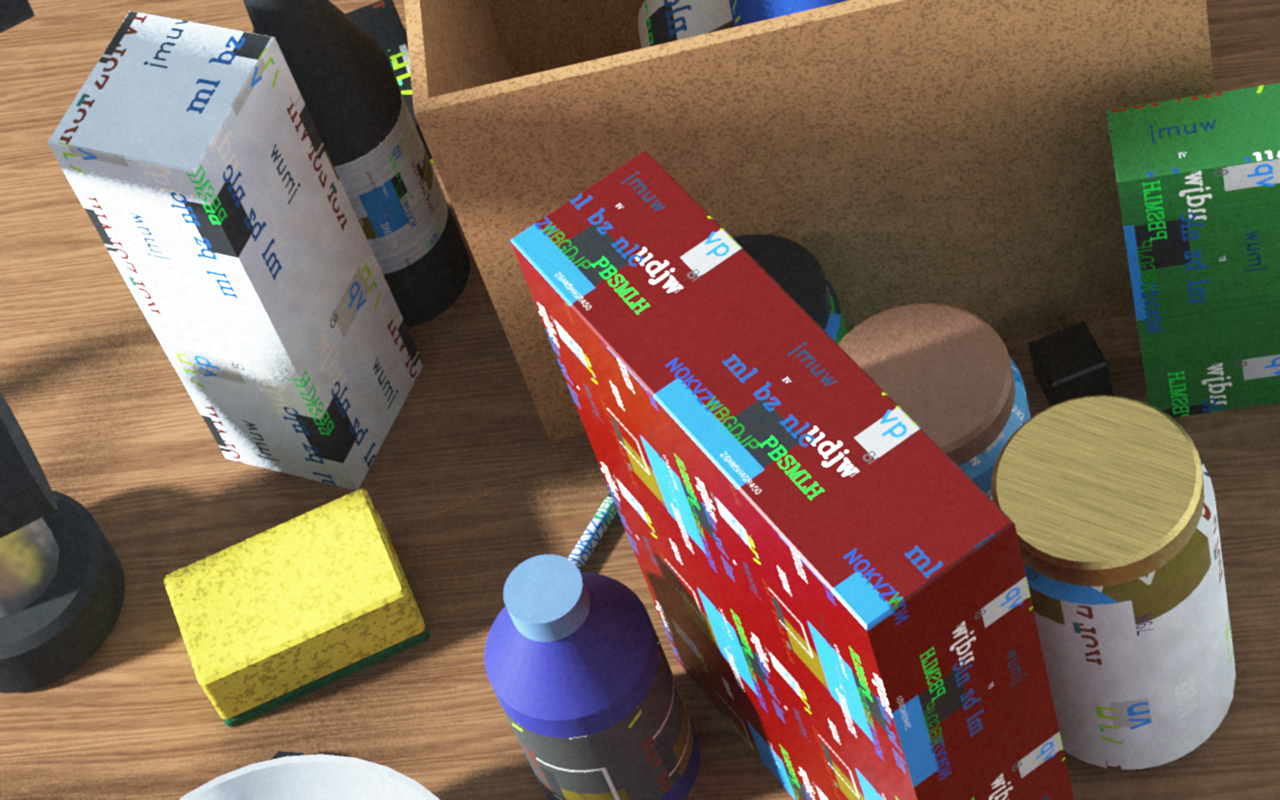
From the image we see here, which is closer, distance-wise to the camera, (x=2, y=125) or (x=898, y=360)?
(x=898, y=360)

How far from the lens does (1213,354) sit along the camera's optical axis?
125.7 cm

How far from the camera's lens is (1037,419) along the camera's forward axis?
1128 millimetres

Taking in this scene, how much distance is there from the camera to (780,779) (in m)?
1.227

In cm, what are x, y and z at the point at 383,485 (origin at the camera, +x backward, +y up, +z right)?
(-136.0, -3.7, -11.2)

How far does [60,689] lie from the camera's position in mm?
1334

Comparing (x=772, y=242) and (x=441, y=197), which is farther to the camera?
(x=441, y=197)

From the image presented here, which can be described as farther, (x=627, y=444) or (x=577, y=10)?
(x=577, y=10)

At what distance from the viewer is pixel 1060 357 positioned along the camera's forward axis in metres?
1.291

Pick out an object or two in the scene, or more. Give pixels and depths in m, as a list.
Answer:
- sponge [295,608]: 1.284 m
- bottle [589,687]: 1.158 m

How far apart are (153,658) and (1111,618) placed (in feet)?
1.440

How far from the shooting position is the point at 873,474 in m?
0.964

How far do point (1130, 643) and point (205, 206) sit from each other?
1.278ft

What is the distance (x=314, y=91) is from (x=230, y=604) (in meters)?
0.215

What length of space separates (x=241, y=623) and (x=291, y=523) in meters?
0.050

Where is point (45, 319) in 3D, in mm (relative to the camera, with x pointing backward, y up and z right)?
(-1459, 38, -278)

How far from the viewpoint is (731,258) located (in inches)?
40.40

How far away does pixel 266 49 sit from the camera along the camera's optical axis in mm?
1217
